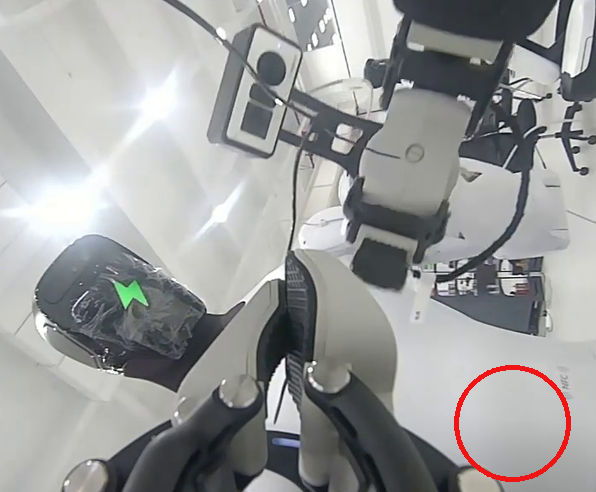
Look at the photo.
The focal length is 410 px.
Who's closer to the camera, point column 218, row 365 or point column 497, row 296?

point column 218, row 365

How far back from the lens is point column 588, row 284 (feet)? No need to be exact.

9

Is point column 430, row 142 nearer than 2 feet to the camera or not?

Yes.

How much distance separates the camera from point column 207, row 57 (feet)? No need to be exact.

16

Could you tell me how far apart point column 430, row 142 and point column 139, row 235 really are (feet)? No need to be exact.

14

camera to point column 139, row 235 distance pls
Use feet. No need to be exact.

13

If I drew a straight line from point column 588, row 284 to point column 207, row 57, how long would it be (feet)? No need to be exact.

15

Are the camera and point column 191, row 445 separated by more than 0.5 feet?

No.

